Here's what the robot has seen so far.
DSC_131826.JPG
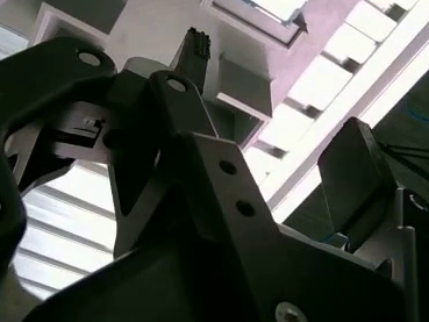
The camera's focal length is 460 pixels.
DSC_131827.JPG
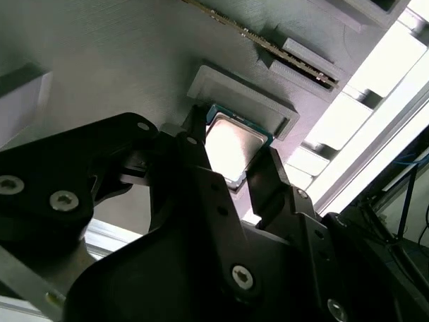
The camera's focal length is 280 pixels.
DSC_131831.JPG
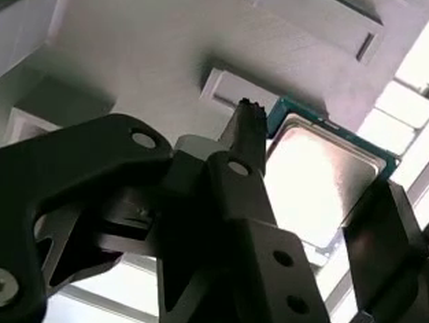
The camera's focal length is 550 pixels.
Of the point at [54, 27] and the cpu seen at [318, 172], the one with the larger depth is the point at [54, 27].
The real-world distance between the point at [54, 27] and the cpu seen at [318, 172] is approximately 15.2 cm.
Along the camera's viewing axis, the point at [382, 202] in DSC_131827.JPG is 117.0 cm out.
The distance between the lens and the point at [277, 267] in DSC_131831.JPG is 8.6 cm.
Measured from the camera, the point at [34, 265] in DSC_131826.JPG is 41.4 cm away.
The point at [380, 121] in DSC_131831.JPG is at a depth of 26.2 cm.
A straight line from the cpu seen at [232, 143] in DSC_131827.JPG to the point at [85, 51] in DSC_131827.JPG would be 8.8 cm long.
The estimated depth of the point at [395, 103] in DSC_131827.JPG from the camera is 16.5 cm.
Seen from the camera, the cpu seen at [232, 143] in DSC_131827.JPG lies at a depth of 14.9 cm.
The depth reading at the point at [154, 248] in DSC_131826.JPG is 7.9 cm.
